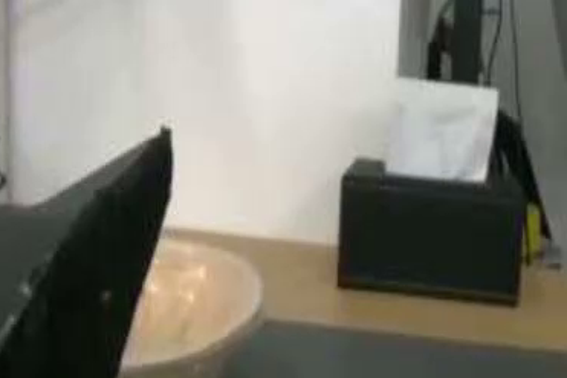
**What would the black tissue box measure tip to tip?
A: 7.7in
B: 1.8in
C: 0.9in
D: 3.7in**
A

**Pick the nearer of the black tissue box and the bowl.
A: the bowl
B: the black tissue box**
A

